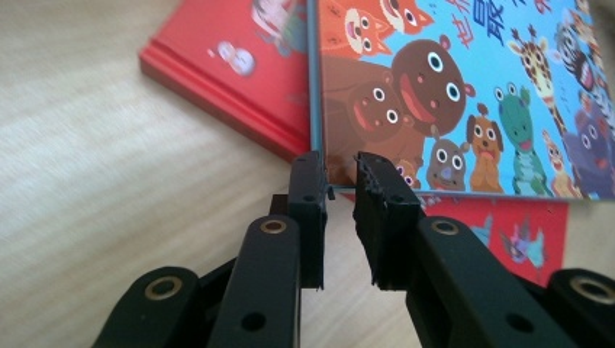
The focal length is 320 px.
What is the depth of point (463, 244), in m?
0.066
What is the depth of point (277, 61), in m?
0.121
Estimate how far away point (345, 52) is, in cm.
12.2
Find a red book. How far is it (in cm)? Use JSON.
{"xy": [225, 54], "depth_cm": 11.2}
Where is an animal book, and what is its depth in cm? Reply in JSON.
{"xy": [460, 87], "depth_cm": 16.1}
